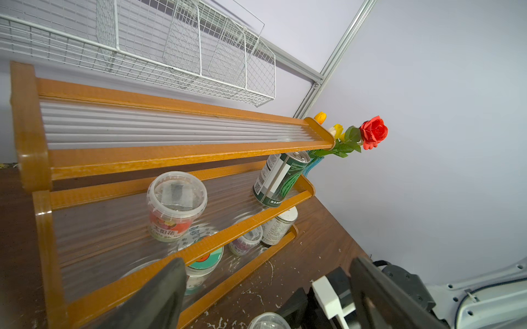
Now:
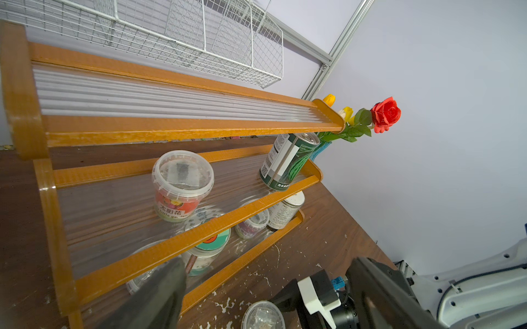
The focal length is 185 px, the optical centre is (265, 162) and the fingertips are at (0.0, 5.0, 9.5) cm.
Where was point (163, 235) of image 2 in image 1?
[156, 255]
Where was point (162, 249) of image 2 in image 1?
[154, 269]
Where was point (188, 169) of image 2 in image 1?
[182, 190]
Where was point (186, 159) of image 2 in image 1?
[180, 180]
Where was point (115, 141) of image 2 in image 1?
[113, 171]
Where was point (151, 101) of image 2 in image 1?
[148, 129]
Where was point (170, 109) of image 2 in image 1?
[166, 135]
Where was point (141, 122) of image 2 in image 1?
[139, 151]
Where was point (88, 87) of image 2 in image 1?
[89, 118]
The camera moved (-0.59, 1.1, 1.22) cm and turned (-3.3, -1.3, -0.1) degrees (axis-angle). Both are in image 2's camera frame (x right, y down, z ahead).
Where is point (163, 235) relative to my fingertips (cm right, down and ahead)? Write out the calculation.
Match in image 1: (156, 255)
Lens distortion: small
With the camera's turn undone = (156, 255) rotated by (3.3, 1.3, 0.1) degrees = (164, 241)
Disparity in y = 241 − 235 = 6 px, too small to triangulate
Estimated depth ≈ 22.3 cm
Right of the camera ≈ -12.3 cm
Down from the camera ≈ 8.2 cm
Offset = (right, down, depth) − fingertips = (-12.3, 8.2, 22.3) − (0.0, 5.0, 9.5) = (-12.3, 3.2, 12.8) cm
Between the fingers? no
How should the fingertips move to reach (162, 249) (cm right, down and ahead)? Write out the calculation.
Match in image 1: (154, 269)
Lens distortion: small
With the camera's turn undone = (154, 269) rotated by (3.3, 1.3, 0.1) degrees = (163, 254)
Disparity in y = 254 − 249 = 5 px, too small to triangulate
Estimated depth ≈ 21.0 cm
Right of the camera ≈ -11.8 cm
Down from the camera ≈ 9.3 cm
Offset = (right, down, depth) − fingertips = (-11.8, 9.3, 21.0) − (0.0, 5.0, 9.5) = (-11.8, 4.3, 11.5) cm
Between the fingers? no
